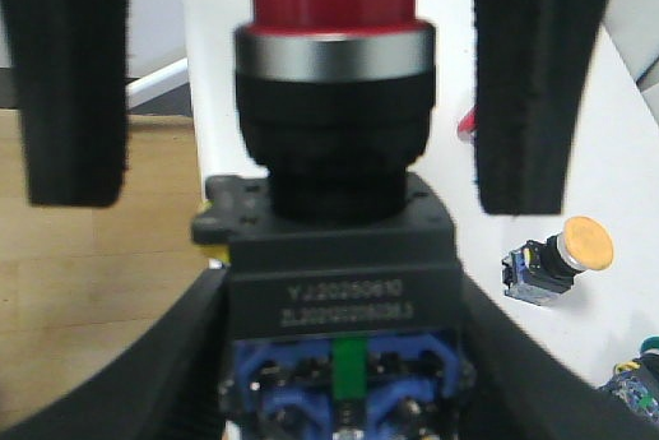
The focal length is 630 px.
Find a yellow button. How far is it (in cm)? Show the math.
Location: (586, 241)
Edges: (564, 242), (612, 242)
Size in the image = 612 - 564 = 48 px
Actual size ≈ 3.4 cm
Distance from the camera = focal length × actual size / size in the image = 630 × 3.4 / 48 = 44.6 cm
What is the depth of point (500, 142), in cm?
10.7
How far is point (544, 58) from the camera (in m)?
0.10
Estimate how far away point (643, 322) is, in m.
0.50
